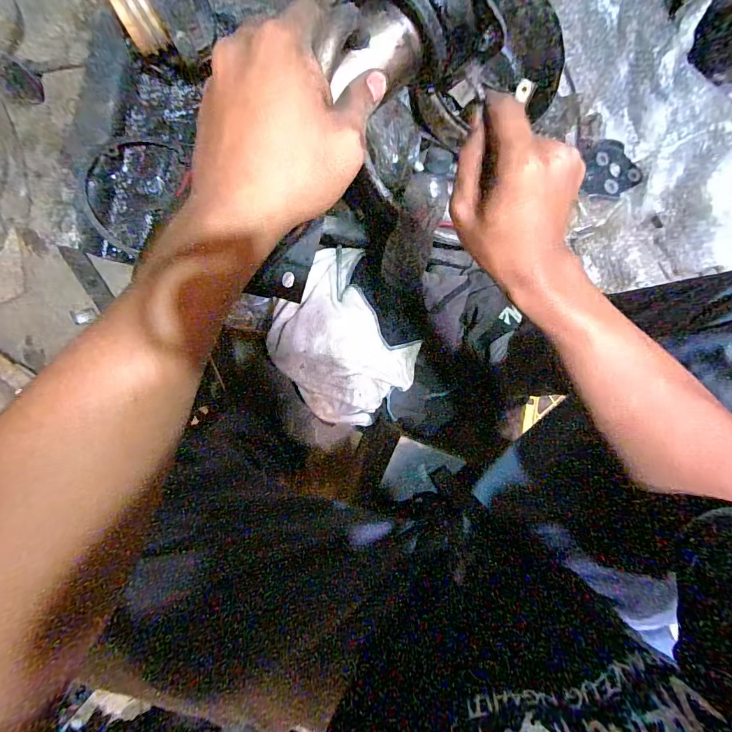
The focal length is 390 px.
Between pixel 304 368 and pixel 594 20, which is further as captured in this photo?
pixel 594 20

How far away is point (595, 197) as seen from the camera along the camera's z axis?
0.77m

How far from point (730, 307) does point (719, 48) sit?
704 millimetres

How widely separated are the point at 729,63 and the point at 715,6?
0.312 feet

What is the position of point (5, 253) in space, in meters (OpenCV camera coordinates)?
(-0.575, -0.180, 0.627)

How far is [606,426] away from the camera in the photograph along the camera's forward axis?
29.5 centimetres

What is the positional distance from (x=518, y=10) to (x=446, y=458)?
0.61 meters

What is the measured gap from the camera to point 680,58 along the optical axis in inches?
28.46

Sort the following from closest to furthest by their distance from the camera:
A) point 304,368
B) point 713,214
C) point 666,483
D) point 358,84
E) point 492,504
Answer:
point 358,84, point 666,483, point 492,504, point 304,368, point 713,214

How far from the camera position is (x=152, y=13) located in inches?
9.37

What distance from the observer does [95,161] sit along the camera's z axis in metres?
0.27

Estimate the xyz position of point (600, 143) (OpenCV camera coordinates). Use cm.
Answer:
(45.2, -43.0, 75.8)

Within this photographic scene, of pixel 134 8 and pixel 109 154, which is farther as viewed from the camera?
pixel 109 154

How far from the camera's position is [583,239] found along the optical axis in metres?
0.77

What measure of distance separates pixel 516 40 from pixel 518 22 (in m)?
0.02

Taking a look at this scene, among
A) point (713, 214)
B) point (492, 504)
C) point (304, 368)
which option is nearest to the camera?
point (492, 504)

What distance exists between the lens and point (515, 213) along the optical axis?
0.849 feet

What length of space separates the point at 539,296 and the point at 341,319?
0.33 m

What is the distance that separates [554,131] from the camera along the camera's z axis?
0.62 m

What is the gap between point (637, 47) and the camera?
0.75m

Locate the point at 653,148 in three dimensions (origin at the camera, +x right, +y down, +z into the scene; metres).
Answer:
(0.562, -0.426, 0.769)

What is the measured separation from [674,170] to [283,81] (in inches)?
32.73

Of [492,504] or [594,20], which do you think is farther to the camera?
[594,20]
